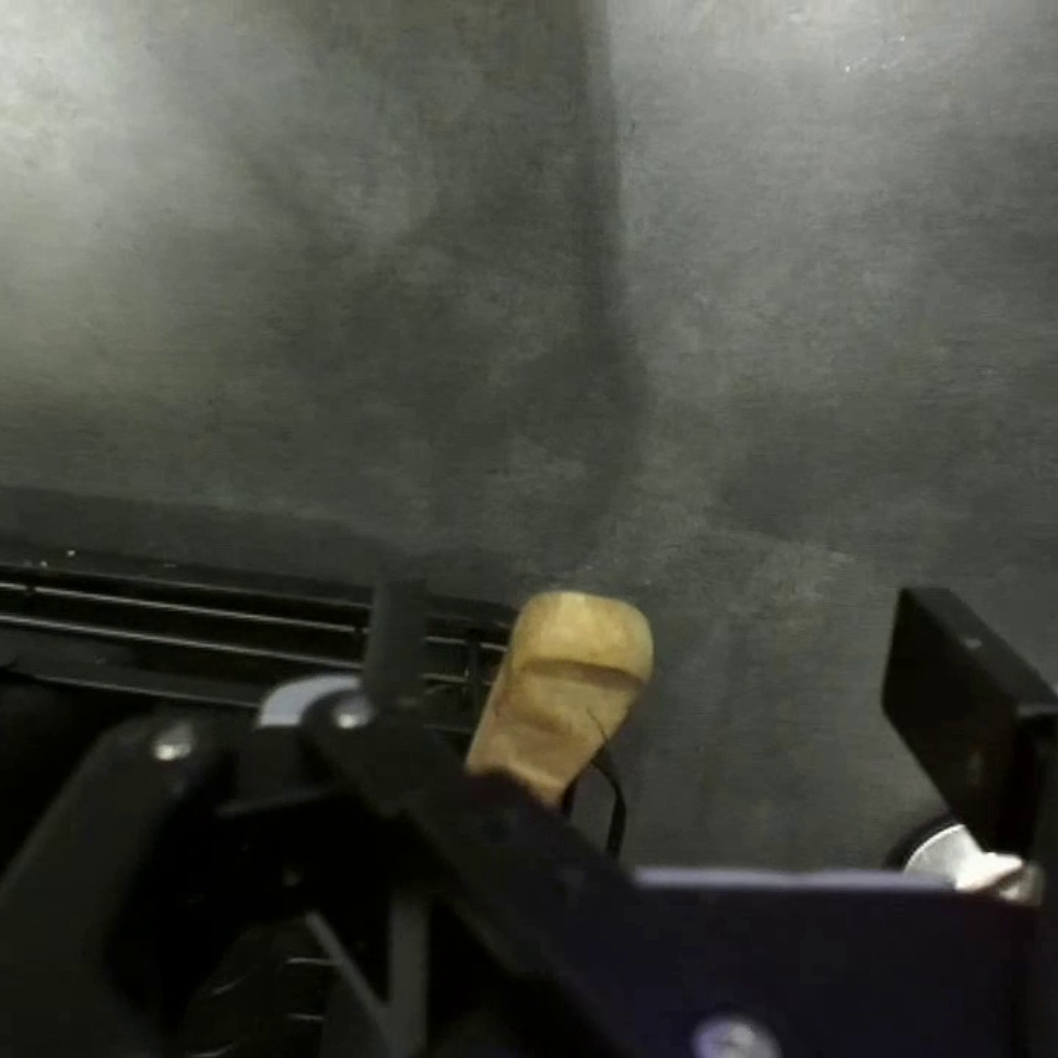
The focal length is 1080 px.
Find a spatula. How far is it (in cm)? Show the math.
Pixel: (566, 678)
Endpoints: (499, 664), (625, 721)
Size in the image = √((625 − 499)² + (721 − 664)²) = 138 px
Real size ≈ 2.8 cm
Depth = focal length × real size / size in the image = 1080 × 2.8 / 138 = 21.9 cm
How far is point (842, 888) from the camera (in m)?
0.097
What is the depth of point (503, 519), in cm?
38.7
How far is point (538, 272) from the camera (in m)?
0.356
